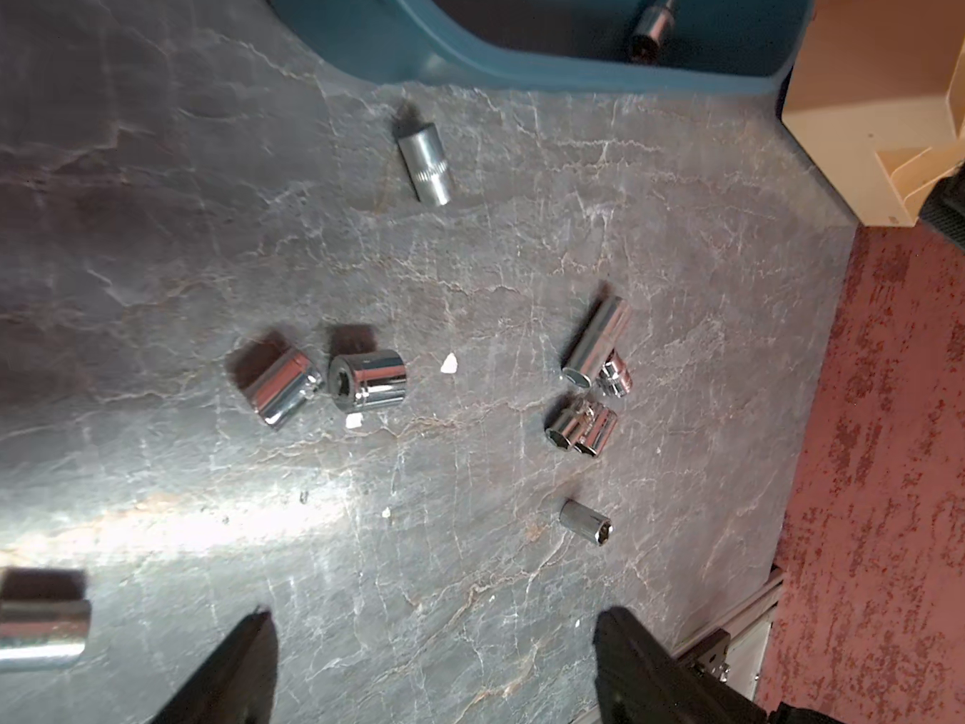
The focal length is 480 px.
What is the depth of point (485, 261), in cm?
20.8
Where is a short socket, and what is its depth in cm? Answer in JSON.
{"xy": [420, 145], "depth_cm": 16.4}
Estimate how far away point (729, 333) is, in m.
0.391
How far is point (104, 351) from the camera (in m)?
0.128
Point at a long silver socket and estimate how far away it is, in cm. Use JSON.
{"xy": [609, 320], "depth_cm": 25.6}
